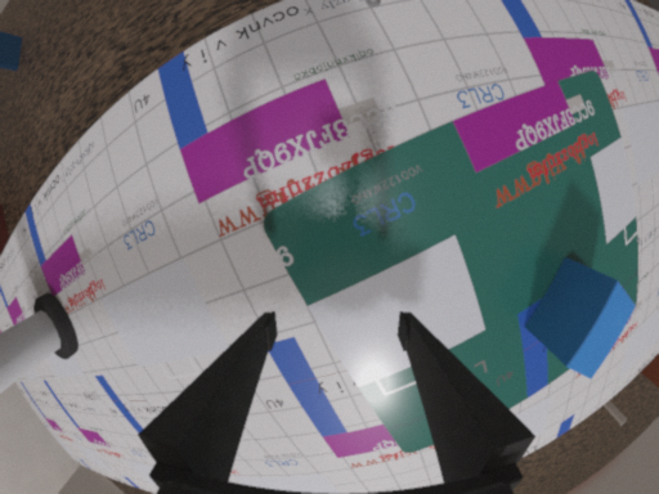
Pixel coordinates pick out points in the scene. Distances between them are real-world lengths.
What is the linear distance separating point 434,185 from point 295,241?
0.322ft

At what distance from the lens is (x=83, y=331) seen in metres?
0.218

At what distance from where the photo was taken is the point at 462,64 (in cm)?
14.3

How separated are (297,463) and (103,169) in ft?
1.174

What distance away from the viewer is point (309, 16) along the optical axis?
0.141 meters

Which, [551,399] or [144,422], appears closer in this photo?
[551,399]

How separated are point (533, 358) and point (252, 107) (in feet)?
1.034

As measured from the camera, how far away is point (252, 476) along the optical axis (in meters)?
0.252

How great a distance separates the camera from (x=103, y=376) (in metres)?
0.232

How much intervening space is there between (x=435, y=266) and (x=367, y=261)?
0.048 m

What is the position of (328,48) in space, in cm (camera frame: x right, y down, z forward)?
(0.0, -13.2, 14.7)

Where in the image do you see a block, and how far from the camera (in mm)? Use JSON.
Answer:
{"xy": [581, 317], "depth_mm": 129}

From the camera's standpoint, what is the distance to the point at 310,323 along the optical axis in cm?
19.1

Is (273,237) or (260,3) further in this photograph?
(260,3)

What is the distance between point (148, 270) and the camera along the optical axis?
191mm

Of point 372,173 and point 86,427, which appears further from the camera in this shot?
point 86,427

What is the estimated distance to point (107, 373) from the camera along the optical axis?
0.754 feet

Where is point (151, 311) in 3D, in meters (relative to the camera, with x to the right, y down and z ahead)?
(-0.158, 0.058, 0.200)
